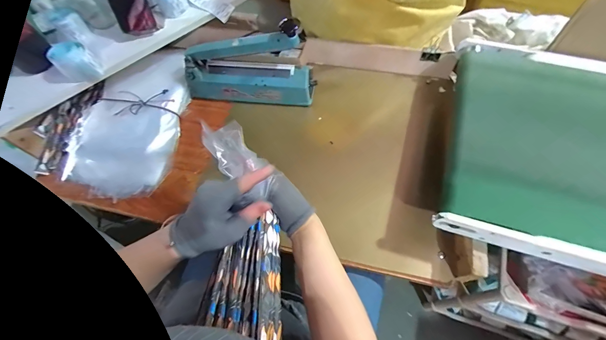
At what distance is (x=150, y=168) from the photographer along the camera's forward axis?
624 mm

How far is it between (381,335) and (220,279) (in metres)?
0.75

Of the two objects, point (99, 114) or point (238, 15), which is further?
point (238, 15)

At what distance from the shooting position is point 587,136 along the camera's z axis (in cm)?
46.4

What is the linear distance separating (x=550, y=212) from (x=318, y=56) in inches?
22.64

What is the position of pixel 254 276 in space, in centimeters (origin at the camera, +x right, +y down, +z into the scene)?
(-6.4, 13.8, 37.9)

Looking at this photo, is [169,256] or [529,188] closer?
[169,256]

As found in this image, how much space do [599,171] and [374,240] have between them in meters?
0.37

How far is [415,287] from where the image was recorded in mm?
983

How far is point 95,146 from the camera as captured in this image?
0.63m

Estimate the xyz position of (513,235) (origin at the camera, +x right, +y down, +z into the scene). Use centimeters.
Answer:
(31.5, 9.8, 43.5)

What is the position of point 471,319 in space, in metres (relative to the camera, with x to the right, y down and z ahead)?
(0.499, 0.443, 0.861)

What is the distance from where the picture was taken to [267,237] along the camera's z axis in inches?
15.69

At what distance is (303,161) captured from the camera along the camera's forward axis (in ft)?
3.81

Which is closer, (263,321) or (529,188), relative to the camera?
(263,321)

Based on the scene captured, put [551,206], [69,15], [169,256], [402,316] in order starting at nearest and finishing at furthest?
[169,256]
[551,206]
[69,15]
[402,316]

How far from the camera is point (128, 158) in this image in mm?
624

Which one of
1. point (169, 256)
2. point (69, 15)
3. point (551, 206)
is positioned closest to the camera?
point (169, 256)

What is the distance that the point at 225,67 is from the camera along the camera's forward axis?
674mm

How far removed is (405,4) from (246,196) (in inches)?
21.60

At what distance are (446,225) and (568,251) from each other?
0.16 metres

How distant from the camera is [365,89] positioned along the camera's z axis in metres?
0.84

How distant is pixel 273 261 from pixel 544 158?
47.6cm
